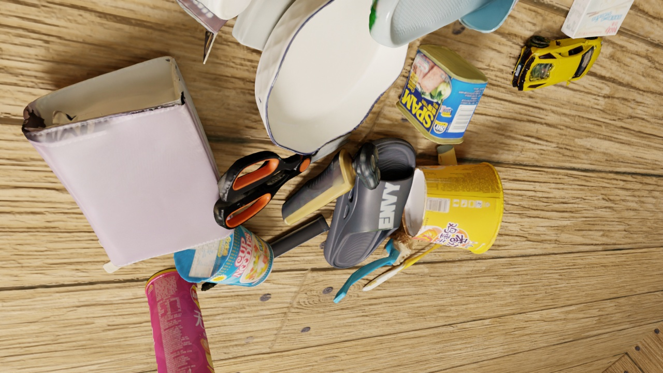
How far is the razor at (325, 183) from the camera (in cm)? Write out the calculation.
Opposite edges: (281, 209), (378, 166)
Real span across the line of sight ≈ 14.1 cm
Apparent span = √((378 - 281)² + (209 - 166)²) = 106 px
Focal length ≈ 480 px
Depth = focal length · real span / apparent span = 480 · 14.1 / 106 = 63.8 cm
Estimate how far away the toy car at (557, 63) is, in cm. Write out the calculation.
Opposite edges: (516, 61), (593, 63)
Real span across the line of sight ≈ 10.8 cm
Apparent span = √((593 - 516)² + (63 - 61)²) = 77 px
Depth = focal length · real span / apparent span = 480 · 10.8 / 77 = 67.3 cm
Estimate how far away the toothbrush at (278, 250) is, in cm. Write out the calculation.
Opposite edges: (204, 290), (326, 220)
Real span across the line of sight ≈ 21.1 cm
Apparent span = √((326 - 204)² + (290 - 220)²) = 141 px
Depth = focal length · real span / apparent span = 480 · 21.1 / 141 = 71.8 cm
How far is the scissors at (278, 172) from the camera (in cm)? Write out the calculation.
Opposite edges: (231, 228), (348, 133)
Real span across the line of sight ≈ 18.0 cm
Apparent span = √((348 - 231)² + (228 - 133)²) = 151 px
Depth = focal length · real span / apparent span = 480 · 18.0 / 151 = 57.2 cm
